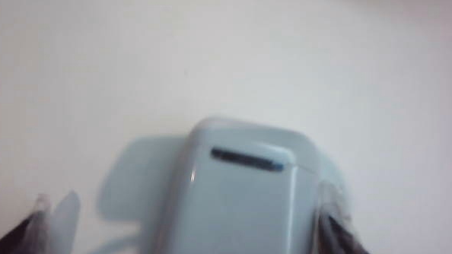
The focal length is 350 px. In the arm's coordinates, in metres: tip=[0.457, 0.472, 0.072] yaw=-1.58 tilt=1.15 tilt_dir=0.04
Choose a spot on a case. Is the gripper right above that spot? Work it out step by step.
Case: pixel (239, 206)
Going straight down, the gripper lands at: (180, 218)
Gap right in the picture ≈ 0.016 m
Gap up in the picture ≈ 0.002 m
Picture right, in the arm's axes = (cos(yaw), sin(yaw)) = (cos(-1.58), sin(-1.58)) = (-0.009, -1.000)
Picture up, in the arm's axes = (-sin(yaw), cos(yaw)) = (1.000, -0.009)
Move = gap right × picture right + gap up × picture up = 0.016 × (-0.009, -1.000) + 0.002 × (1.000, -0.009) = (0.002, -0.016) m
Goal = tip + move = (0.457, 0.472) + (0.002, -0.016) = (0.459, 0.456) m
Length of the move = √(0.002² + (-0.016)²) = 0.016 m
Lined up (within 0.02 m)? 0.016 < 0.02, so yes
